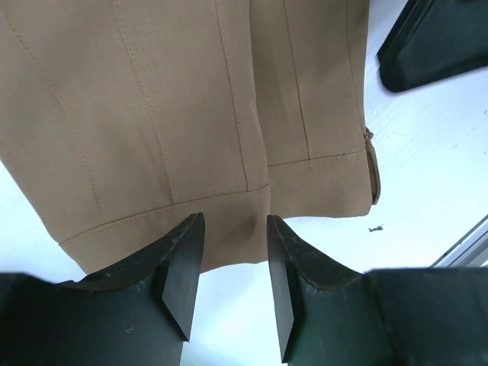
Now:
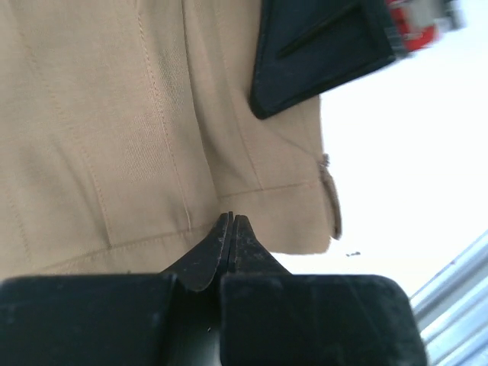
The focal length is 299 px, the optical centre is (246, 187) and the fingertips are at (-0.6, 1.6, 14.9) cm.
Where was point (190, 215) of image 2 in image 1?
[249, 178]
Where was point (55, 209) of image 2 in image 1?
[122, 165]
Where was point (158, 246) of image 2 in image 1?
[217, 205]
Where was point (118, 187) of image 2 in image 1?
[182, 146]
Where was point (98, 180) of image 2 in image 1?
[164, 138]
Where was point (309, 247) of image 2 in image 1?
[354, 210]
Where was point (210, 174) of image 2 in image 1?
[263, 144]
